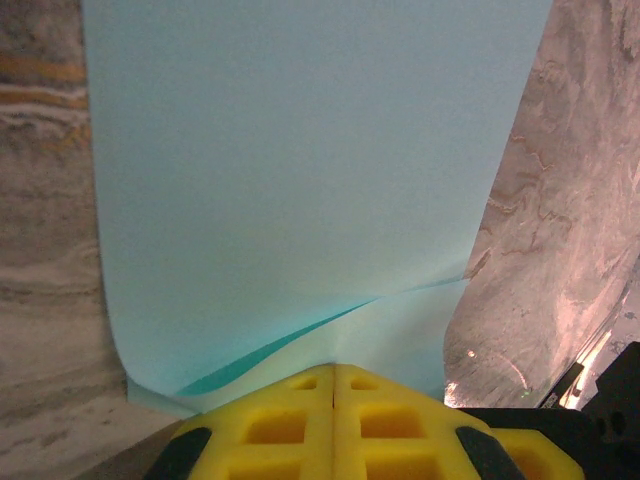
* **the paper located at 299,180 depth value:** 6.6 centimetres.
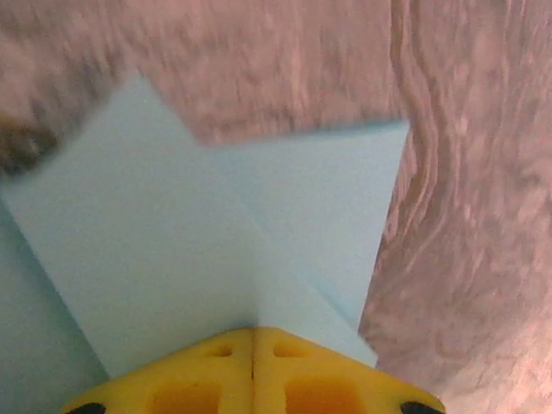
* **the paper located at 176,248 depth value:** 7.2 centimetres.
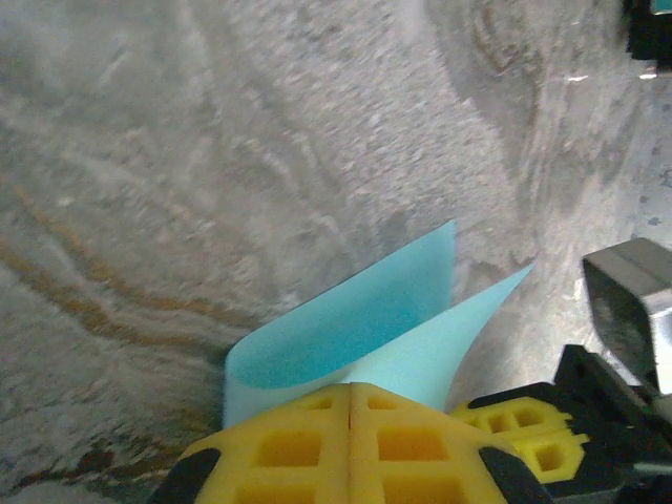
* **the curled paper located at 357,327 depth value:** 11.5 centimetres.
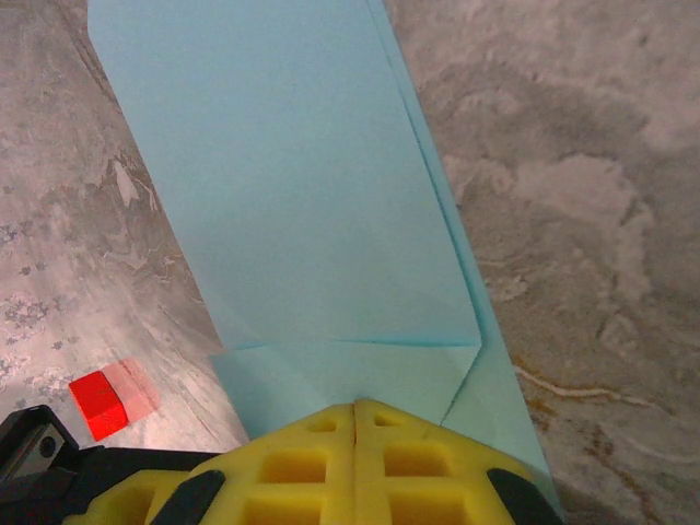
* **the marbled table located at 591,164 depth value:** 4.5 centimetres.
